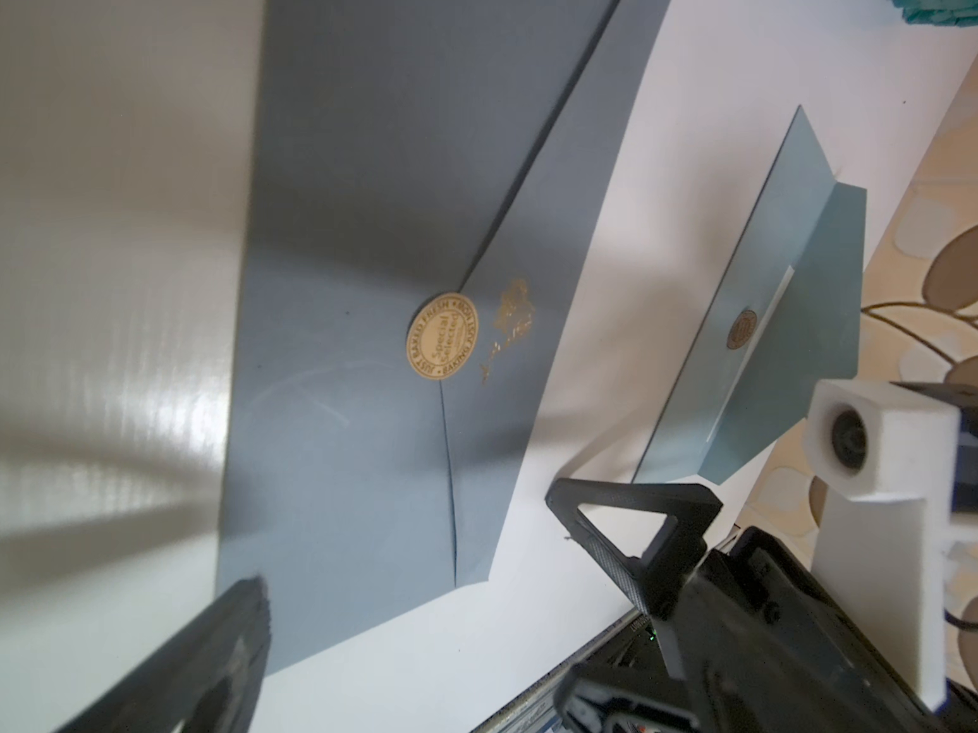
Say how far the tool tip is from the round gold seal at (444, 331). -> Around 6.9 cm
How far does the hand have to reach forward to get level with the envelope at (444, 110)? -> Around 5.5 cm
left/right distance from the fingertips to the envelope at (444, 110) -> 0.7 cm left
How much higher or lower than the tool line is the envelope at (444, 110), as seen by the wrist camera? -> 9.3 cm up
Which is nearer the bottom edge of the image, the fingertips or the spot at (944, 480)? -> The fingertips
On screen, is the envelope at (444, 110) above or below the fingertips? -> Above
